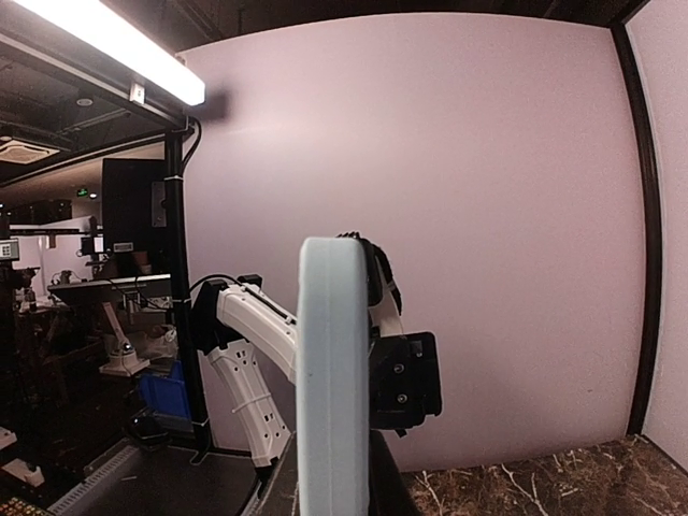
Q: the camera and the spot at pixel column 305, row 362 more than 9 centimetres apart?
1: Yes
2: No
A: 2: No
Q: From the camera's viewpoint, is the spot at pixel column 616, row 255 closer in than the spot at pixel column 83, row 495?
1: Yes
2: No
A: 2: No
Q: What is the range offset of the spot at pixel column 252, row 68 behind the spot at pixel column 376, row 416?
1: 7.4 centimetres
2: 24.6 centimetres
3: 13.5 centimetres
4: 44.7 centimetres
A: 4: 44.7 centimetres
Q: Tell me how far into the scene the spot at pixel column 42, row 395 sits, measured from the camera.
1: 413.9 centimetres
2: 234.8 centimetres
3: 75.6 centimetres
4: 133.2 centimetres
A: 2: 234.8 centimetres
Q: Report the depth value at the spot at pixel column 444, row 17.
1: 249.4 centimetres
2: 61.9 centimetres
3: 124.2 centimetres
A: 2: 61.9 centimetres
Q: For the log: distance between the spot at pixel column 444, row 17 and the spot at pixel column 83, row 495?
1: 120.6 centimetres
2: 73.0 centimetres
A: 1: 120.6 centimetres
